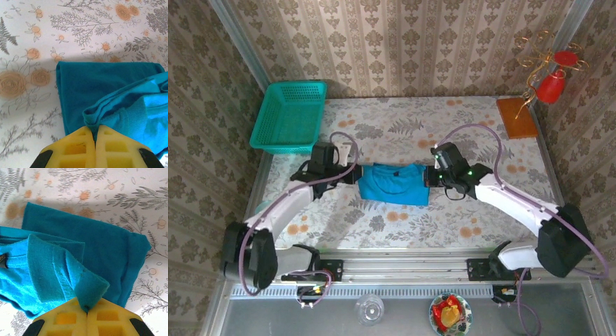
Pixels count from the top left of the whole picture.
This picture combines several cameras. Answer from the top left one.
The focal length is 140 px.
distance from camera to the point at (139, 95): 0.133 meters
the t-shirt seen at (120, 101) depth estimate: 0.123 meters
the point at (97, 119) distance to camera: 0.095 meters
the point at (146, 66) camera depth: 0.273 meters
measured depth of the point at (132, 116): 0.110 meters
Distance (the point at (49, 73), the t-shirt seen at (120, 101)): 0.134 meters
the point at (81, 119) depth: 0.187 meters
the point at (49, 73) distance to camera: 0.218 meters
